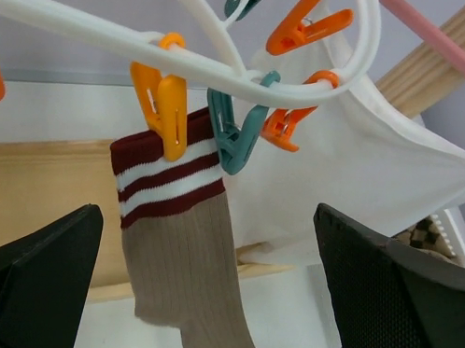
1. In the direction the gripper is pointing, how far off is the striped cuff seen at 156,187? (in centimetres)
Roughly 3.8 cm.
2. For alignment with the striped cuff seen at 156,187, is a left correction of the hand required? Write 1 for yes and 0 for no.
1
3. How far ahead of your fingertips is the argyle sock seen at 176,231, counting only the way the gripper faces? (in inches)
1.0 in in the pointing direction.
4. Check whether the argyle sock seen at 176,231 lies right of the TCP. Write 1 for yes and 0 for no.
0
